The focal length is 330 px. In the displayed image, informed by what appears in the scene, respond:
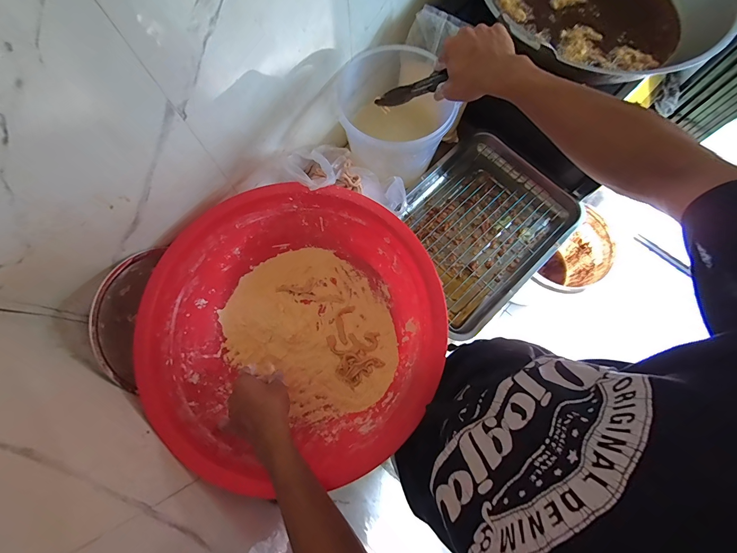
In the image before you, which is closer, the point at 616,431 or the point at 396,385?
the point at 616,431

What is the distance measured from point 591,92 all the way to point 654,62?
0.361 metres

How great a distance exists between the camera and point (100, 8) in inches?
11.56

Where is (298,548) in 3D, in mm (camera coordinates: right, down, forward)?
(-74, 287, 351)

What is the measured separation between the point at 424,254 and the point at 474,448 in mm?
271

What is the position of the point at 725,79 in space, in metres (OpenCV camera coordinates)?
(0.914, -0.504, 0.851)

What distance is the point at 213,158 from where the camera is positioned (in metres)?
0.497

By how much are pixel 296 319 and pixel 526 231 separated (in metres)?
0.495

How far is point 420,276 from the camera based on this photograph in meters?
0.521

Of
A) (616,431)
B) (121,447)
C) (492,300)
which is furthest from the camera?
(492,300)

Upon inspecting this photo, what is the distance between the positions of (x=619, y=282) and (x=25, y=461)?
4.127 ft

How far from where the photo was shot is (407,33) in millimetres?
615

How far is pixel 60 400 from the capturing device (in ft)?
1.198

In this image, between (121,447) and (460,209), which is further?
(460,209)

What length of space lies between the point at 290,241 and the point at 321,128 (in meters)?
0.235

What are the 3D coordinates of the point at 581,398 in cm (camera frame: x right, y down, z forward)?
(17.7, 10.1, 27.6)

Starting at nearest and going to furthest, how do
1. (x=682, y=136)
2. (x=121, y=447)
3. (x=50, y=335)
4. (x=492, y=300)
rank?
(x=682, y=136) → (x=121, y=447) → (x=50, y=335) → (x=492, y=300)

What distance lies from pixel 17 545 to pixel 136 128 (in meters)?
0.391

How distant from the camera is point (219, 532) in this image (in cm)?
39.4

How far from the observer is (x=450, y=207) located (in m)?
0.703

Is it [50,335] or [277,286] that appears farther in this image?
[277,286]

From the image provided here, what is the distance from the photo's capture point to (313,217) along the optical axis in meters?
0.593

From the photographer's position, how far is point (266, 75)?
1.545ft
